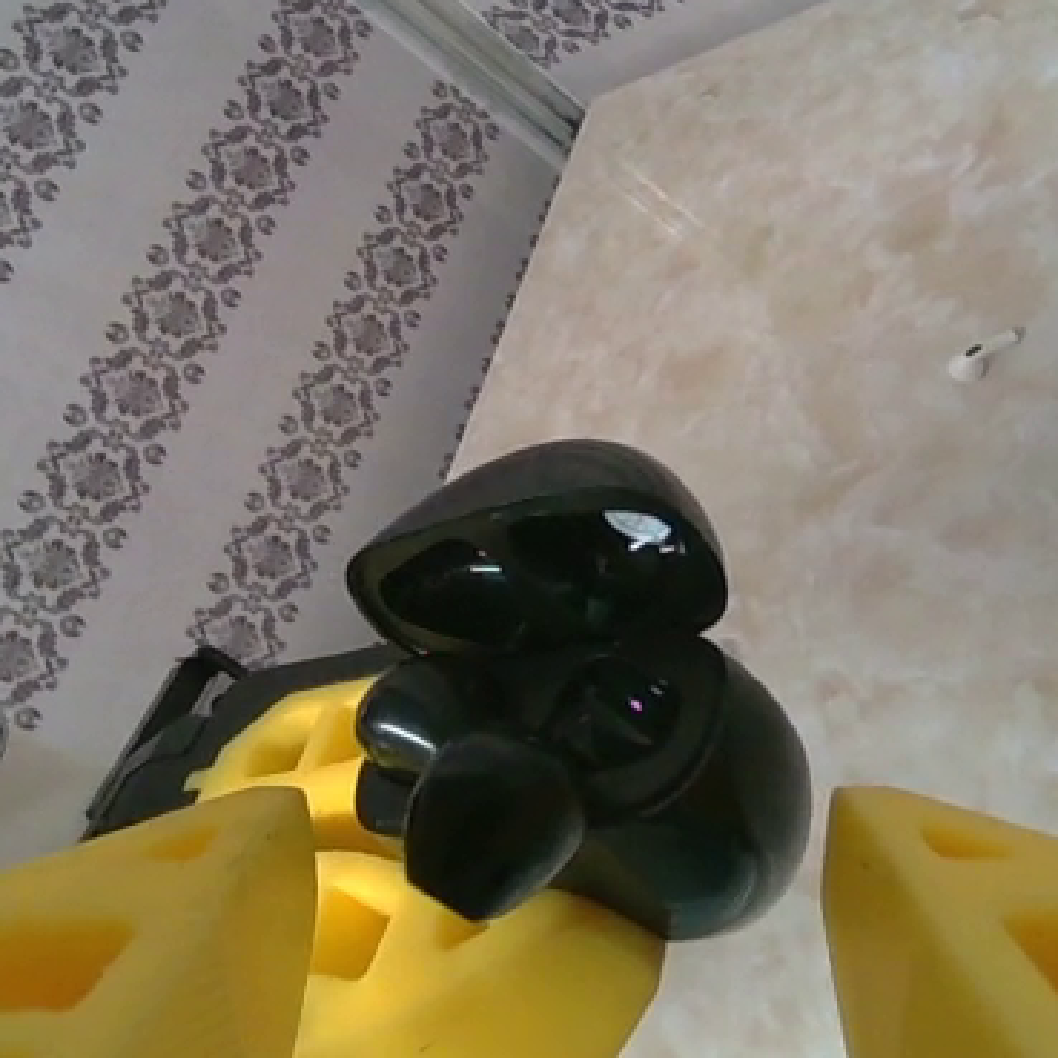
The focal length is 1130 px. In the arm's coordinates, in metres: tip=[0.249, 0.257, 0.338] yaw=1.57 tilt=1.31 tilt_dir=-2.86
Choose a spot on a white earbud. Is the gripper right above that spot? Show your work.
White earbud: pixel (970, 362)
Spot straight below the gripper: right of the picture
Gap right in the picture ≈ -0.059 m
Gap up in the picture ≈ 0.315 m
Picture right, in the arm's axes = (cos(yaw), sin(yaw)) = (cos(1.57), sin(1.57)) = (0.001, 1.000)
Picture up, in the arm's axes = (-sin(yaw), cos(yaw)) = (-1.000, 0.001)
Move = gap right × picture right + gap up × picture up = -0.059 × (0.001, 1.000) + 0.315 × (-1.000, 0.001) = (-0.315, -0.059) m
Target = tip + move = (0.249, 0.257) + (-0.315, -0.059) = (-0.066, 0.198) m
Length of the move = √((-0.315)² + (-0.059)²) = 0.320 m
Lined up (within 0.02 m)? 0.320 ≥ 0.02, so no
